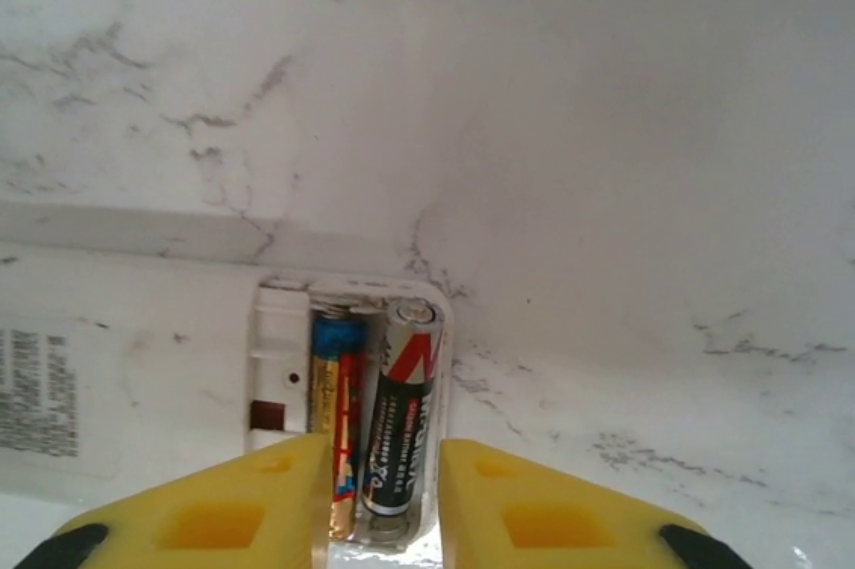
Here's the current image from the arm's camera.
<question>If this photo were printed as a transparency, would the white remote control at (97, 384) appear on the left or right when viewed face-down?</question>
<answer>right</answer>
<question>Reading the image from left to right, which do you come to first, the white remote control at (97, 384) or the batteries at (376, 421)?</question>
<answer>the white remote control</answer>
